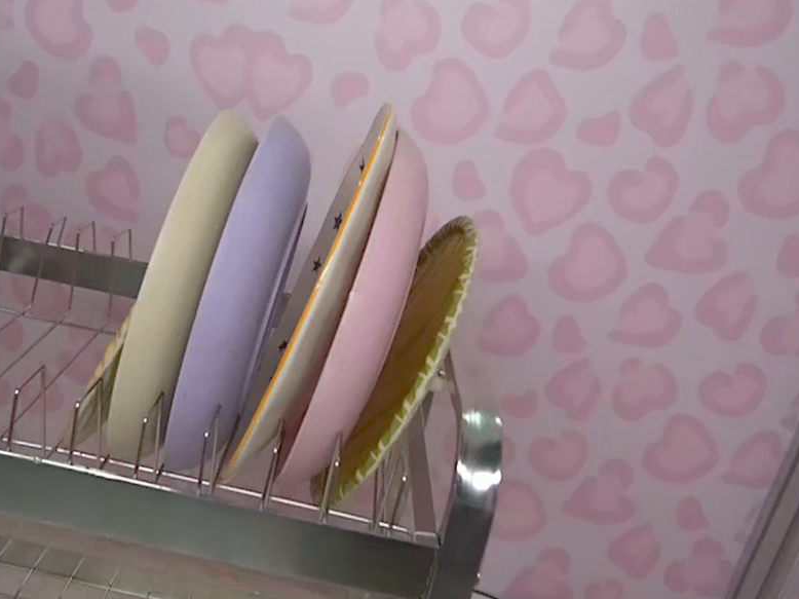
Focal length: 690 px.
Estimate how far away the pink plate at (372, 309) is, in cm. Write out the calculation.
True size ≈ 15.4 cm
Edge pixels: (309, 478), (423, 159)
Apparent size = √((423 − 309)² + (478 − 159)²) = 339 px
Distance = focal length × true size ÷ apparent size = 690 × 15.4 ÷ 339 = 31.3 cm
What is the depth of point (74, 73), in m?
0.69
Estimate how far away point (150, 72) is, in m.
0.68
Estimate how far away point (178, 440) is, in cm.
32.1
